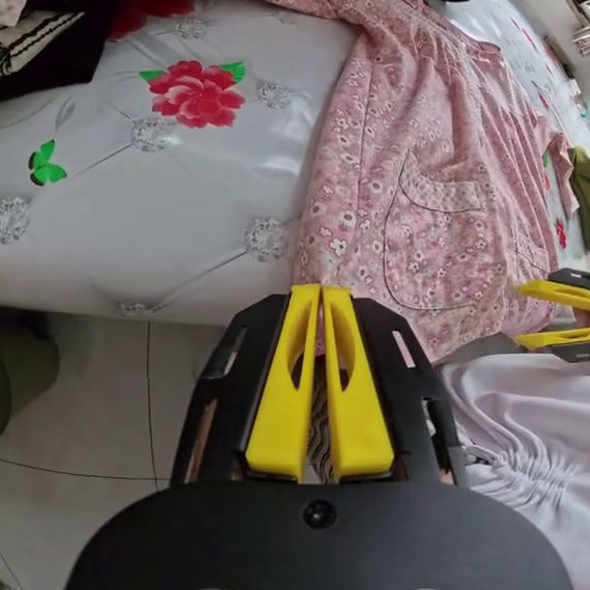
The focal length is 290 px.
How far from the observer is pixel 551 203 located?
1.794 feet

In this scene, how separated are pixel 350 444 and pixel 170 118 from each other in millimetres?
276

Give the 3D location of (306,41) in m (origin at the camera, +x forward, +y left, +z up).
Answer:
(0.290, -0.006, 0.322)

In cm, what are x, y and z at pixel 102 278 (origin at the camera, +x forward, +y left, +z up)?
(20.5, 15.3, 1.2)

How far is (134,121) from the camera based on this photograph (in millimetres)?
207

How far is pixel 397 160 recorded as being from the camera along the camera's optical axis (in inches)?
11.66

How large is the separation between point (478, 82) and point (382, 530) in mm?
718

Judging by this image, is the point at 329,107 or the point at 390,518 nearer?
the point at 390,518

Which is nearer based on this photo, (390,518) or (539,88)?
(390,518)

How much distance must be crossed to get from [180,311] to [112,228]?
0.087 m

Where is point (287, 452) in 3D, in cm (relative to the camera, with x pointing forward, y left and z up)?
(6.4, 0.2, -3.7)

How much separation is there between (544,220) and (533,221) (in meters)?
0.064

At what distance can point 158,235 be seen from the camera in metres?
0.214

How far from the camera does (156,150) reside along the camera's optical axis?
0.698 feet

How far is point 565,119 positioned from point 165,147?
157.1 cm

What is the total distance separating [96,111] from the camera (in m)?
0.194

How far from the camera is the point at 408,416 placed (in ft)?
0.224

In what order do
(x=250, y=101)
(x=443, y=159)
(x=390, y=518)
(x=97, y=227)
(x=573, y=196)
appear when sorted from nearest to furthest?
(x=390, y=518) < (x=97, y=227) < (x=250, y=101) < (x=443, y=159) < (x=573, y=196)

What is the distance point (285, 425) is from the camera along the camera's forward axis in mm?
70

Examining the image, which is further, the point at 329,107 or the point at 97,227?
the point at 329,107

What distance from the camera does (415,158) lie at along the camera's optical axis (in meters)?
0.313

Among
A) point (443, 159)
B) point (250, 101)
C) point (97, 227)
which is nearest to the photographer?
point (97, 227)

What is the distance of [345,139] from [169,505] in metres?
0.316
